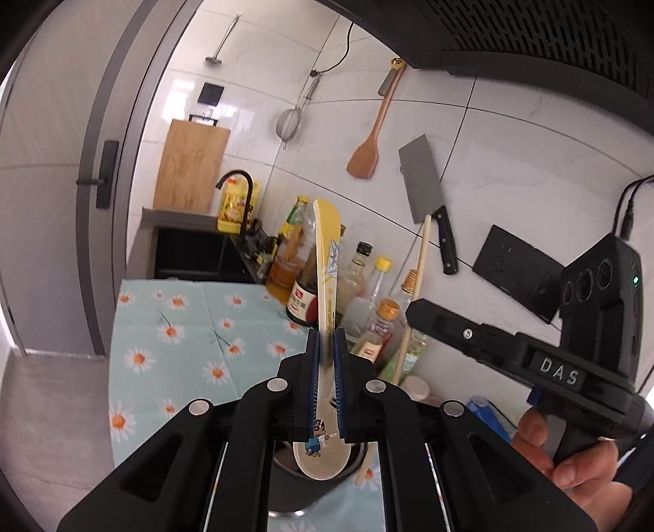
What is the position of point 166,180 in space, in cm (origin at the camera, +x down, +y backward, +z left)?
(-36.3, -79.0, 63.3)

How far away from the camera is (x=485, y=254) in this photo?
1.193ft

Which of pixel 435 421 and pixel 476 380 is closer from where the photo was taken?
pixel 435 421

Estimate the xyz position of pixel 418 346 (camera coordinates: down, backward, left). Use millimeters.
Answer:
(130, -418, -161)

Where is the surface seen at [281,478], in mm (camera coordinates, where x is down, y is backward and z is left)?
(169, -155, 39)

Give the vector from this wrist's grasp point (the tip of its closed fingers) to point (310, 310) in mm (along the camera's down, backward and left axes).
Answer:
(54, -470, 43)

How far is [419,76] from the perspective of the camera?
1.495 ft

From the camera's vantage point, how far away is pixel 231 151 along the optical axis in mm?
899

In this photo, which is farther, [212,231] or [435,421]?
[212,231]

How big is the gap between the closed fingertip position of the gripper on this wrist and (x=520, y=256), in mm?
361

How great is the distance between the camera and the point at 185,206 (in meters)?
0.890

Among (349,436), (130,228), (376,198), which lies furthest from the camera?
(130,228)

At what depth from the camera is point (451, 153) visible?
0.416 metres

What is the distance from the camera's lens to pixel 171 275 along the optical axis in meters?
0.884

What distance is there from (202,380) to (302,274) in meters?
0.328

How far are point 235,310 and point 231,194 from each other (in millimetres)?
583

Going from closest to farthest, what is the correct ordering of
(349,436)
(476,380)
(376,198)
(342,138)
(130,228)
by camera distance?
1. (349,436)
2. (476,380)
3. (376,198)
4. (342,138)
5. (130,228)

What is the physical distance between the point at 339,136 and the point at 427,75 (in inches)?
12.93

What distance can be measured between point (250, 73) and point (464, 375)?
3.908 feet

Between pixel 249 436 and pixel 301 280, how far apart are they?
54.3 cm

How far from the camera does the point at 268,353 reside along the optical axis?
1.598 feet

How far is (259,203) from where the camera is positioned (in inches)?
42.26

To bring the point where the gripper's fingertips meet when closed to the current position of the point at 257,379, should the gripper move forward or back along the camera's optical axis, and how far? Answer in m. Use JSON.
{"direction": "forward", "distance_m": 0.283}

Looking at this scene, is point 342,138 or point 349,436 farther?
point 342,138

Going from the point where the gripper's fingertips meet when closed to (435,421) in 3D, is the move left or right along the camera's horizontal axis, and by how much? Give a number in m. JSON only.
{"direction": "right", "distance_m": 0.034}

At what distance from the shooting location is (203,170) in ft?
2.821

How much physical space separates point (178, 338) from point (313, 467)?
16.39 inches
